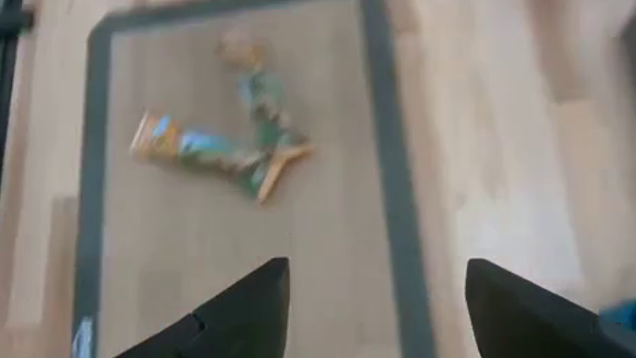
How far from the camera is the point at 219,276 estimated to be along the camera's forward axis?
14.34 inches

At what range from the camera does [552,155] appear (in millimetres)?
349

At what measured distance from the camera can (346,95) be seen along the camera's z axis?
0.392 m

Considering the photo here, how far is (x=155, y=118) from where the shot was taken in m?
0.405

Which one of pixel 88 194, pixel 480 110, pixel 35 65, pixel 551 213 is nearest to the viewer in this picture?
pixel 551 213

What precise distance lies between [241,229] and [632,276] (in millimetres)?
303

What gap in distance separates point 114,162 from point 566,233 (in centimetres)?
38.6

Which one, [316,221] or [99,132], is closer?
[316,221]

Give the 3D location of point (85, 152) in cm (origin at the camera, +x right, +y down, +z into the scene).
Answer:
(-21.3, -2.3, 41.9)

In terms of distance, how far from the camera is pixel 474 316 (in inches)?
3.88

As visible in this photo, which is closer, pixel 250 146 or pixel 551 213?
pixel 551 213

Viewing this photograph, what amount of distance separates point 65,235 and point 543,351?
41.8cm

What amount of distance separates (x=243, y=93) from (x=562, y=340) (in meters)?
0.371

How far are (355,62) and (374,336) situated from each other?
0.234 m

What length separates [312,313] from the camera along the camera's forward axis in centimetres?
34.3

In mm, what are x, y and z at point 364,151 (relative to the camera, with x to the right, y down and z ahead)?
(39, -23, 375)

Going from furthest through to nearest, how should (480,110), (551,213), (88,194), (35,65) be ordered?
(35,65)
(88,194)
(480,110)
(551,213)

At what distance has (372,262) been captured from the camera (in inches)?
13.67

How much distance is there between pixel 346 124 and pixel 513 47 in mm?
157

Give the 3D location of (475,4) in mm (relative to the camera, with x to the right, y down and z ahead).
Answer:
(141, -155, 398)

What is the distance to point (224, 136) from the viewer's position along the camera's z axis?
0.400 m

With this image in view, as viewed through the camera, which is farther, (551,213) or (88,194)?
(88,194)

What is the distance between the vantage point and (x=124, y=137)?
1.369ft
